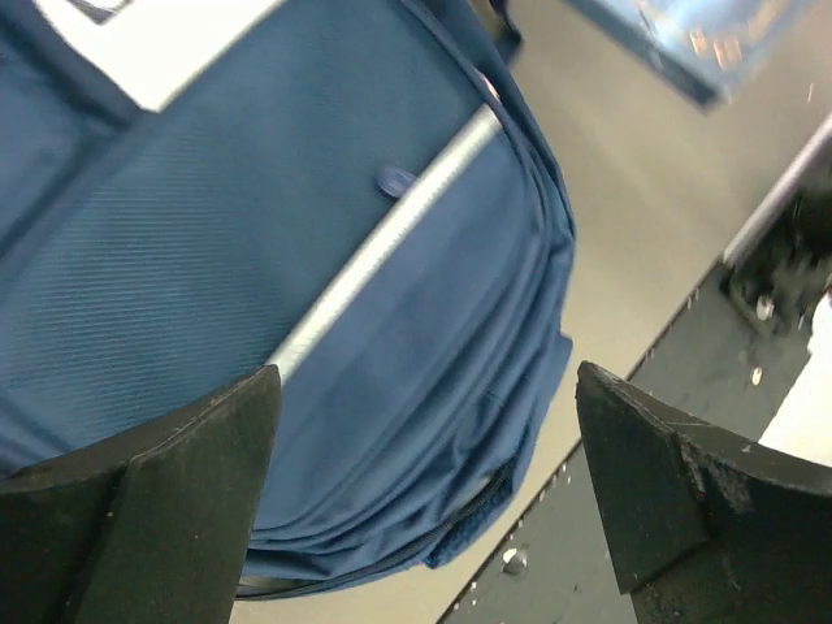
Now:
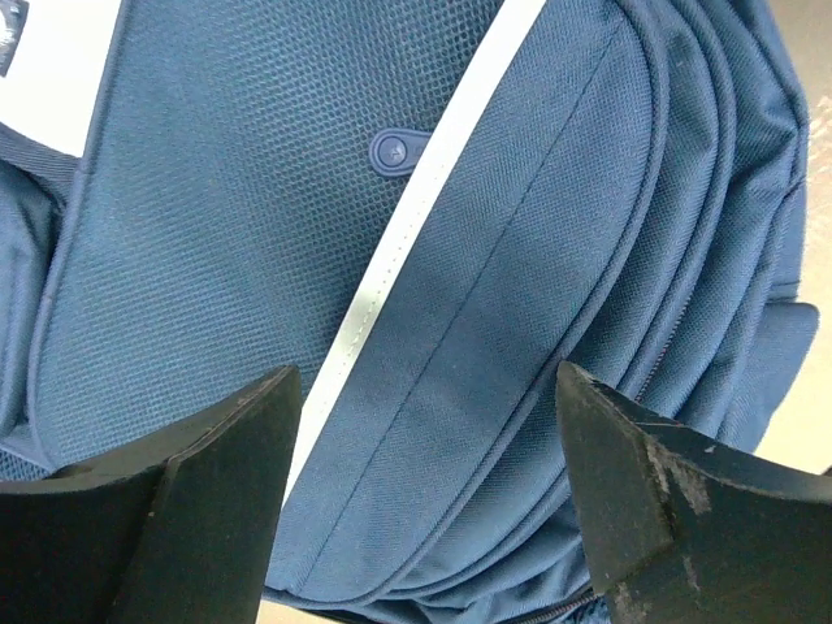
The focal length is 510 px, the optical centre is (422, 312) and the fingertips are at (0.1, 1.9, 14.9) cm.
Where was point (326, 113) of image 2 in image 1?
[358, 143]
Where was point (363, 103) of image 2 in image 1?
[381, 144]
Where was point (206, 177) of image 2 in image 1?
[258, 153]
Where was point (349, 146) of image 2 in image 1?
[366, 167]
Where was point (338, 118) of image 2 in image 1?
[364, 148]
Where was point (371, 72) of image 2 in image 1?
[391, 128]
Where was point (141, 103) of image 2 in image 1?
[230, 92]
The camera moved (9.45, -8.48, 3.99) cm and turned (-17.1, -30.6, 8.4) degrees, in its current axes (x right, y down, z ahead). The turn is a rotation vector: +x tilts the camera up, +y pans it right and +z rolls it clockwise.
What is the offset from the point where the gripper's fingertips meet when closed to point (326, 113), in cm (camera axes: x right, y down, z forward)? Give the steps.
Same point in image 1: (358, 143)
Lens distortion: small
Corrected for the turn = (358, 143) rotated by (17.1, 30.6, -8.4) degrees = (613, -83)
Parallax in x = 613 - 326 = 287 px
Pixels from centre = 613 - 422 = 191 px
Depth = (focal length * move right - pixels from centre * move ahead) / parallax = (510 * 9.45 - 191 * 3.99) / 287 = (4819.5 - 762.09) / 287 = 4057.41 / 287 = 14.1 cm
Right of the camera = (x - centre x) * depth / focal length = (326 - 422) * 14.1 / 510 = -2.7 cm
Down from the camera = (y - centre y) * depth / focal length = (113 - 312) * 14.1 / 510 = -5.5 cm
From the fingertips = (right, down, depth) - fingertips = (-2.7, -5.5, 14.1) - (0.1, 1.9, 14.9) = (-2.8, -7.4, -0.8) cm
Between the fingers? no
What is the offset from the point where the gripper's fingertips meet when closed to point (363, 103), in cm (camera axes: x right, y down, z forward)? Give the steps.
Same point in image 1: (381, 144)
Lens distortion: small
Corrected for the turn = (381, 144) rotated by (17.1, 30.6, -8.4) degrees = (643, -95)
Parallax in x = 643 - 363 = 280 px
Pixels from centre = 643 - 422 = 221 px
Depth = (focal length * move right - pixels from centre * move ahead) / parallax = (510 * 9.45 - 221 * 3.99) / 280 = (4819.5 - 881.79) / 280 = 3937.71 / 280 = 14.1 cm
Right of the camera = (x - centre x) * depth / focal length = (363 - 422) * 14.1 / 510 = -1.6 cm
Down from the camera = (y - centre y) * depth / focal length = (103 - 312) * 14.1 / 510 = -5.8 cm
From the fingertips = (right, down, depth) - fingertips = (-1.6, -5.8, 14.1) - (0.1, 1.9, 14.9) = (-1.7, -7.7, -0.8) cm
Between the fingers? no
